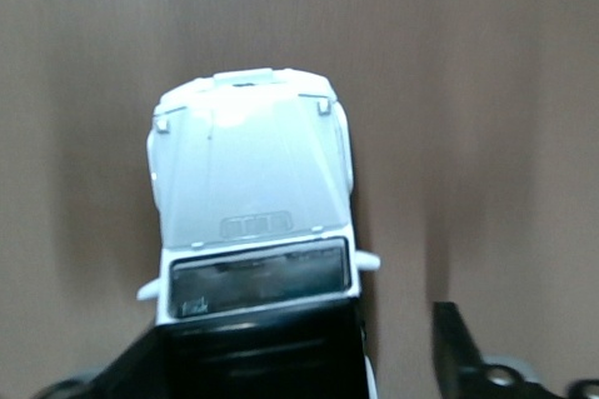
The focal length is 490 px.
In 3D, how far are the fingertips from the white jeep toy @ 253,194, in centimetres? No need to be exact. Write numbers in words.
Six centimetres
